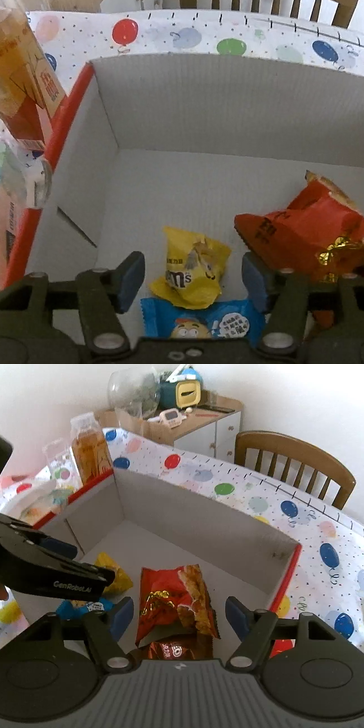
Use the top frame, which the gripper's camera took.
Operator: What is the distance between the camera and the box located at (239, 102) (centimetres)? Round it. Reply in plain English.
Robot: About 21 centimetres from the camera.
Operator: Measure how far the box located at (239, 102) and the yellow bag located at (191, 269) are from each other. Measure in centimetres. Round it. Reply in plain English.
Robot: Around 13 centimetres, point to point.
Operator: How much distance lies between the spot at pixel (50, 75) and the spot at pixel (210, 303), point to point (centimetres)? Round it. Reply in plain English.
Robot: My estimate is 24 centimetres.
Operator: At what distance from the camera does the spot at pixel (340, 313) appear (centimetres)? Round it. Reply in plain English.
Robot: Approximately 6 centimetres.
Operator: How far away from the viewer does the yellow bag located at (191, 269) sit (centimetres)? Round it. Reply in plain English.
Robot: Somewhere near 18 centimetres.
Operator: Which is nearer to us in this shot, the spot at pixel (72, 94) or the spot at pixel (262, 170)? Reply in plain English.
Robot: It looks like the spot at pixel (72, 94) is nearer.
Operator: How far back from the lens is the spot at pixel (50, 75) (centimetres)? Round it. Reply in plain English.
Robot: I'd estimate 24 centimetres.
